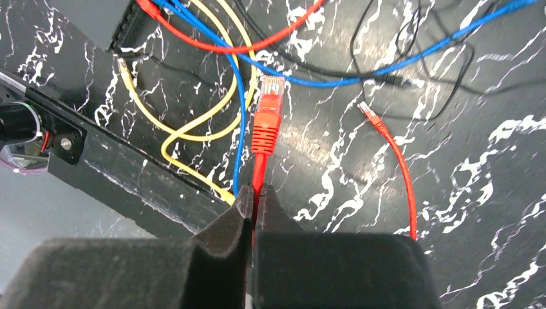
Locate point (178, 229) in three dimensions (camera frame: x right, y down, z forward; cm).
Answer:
(-15.3, 11.6, 44.8)

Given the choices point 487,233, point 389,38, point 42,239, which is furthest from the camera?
point 42,239

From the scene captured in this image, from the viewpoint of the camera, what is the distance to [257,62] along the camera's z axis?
0.343 metres

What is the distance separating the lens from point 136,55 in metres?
0.388

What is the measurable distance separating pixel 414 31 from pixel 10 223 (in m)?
0.767

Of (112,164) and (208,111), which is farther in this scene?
(112,164)

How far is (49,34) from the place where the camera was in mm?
413

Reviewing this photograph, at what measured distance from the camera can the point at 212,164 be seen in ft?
1.331

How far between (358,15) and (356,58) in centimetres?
4.6

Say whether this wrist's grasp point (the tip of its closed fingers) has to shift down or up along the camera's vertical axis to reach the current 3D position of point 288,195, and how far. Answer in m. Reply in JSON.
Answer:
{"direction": "down", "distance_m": 0.035}

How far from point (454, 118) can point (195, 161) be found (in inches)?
13.34

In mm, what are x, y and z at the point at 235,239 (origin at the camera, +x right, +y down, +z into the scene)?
(-10, 22, 76)

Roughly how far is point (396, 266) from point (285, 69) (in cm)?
33.6

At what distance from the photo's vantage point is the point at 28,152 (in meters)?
0.484

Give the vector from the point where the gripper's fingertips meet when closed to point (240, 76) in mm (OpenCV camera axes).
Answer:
(-32, -114, 186)

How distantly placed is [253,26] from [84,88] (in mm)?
284

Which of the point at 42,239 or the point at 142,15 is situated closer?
the point at 142,15

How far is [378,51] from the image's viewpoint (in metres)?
0.316

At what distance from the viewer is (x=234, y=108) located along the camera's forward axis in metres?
0.375

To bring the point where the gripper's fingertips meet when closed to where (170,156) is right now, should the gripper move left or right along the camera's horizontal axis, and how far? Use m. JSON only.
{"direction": "left", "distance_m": 0.132}

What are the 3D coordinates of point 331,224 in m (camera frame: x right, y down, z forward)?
(0.080, 0.092, 0.386)

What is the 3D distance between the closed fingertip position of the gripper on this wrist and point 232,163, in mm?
252

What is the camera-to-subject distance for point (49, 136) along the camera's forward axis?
456mm

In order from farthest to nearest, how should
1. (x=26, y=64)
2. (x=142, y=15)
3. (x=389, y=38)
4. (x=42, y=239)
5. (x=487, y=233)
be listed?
(x=42, y=239) > (x=26, y=64) > (x=142, y=15) > (x=487, y=233) > (x=389, y=38)

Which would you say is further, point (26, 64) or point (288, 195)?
point (26, 64)

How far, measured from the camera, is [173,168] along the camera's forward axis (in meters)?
0.423

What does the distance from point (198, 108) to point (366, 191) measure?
0.252m
